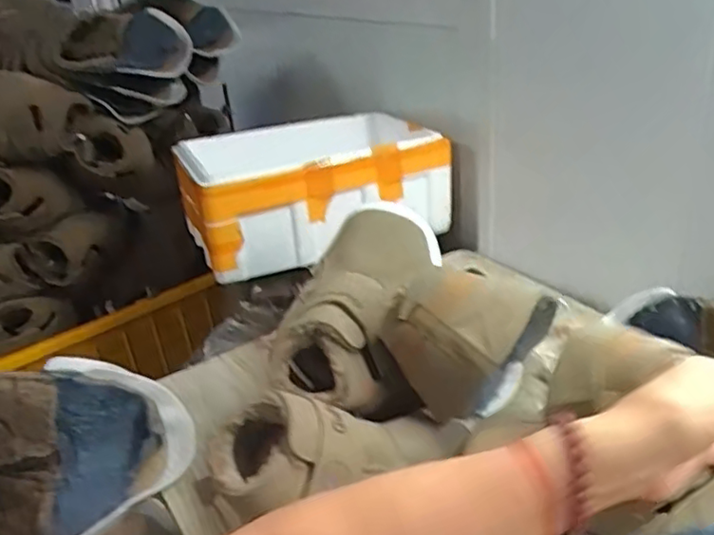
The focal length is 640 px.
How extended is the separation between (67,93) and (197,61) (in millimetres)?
259

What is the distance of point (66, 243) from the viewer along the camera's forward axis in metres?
1.264

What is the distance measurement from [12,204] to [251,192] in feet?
1.797

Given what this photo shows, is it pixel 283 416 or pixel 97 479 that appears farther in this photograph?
pixel 97 479

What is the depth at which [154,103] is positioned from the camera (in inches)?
50.09

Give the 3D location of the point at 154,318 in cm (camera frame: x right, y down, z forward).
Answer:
(-46.1, 11.5, 144.7)

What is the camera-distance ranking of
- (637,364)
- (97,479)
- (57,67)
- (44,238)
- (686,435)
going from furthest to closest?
(44,238)
(57,67)
(97,479)
(637,364)
(686,435)

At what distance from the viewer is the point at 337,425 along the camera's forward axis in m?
0.531

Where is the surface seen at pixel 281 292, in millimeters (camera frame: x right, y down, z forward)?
(-128, 43, 1076)

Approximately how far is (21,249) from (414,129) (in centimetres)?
80.4

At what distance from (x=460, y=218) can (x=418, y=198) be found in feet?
0.294

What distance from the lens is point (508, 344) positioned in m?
0.572

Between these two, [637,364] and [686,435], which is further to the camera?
[637,364]

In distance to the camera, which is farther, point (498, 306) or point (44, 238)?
point (44, 238)

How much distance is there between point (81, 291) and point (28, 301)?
0.127 m

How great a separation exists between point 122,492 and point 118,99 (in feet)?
2.736

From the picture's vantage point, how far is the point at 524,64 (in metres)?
0.974

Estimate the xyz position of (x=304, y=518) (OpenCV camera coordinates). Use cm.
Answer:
(-2.8, 13.5, 34.1)

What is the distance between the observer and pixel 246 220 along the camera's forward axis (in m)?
0.956

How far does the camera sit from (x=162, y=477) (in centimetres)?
66.6

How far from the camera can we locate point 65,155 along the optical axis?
1.144 m

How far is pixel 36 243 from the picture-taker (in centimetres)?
125.1

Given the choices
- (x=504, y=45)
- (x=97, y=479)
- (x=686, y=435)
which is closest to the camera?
(x=686, y=435)
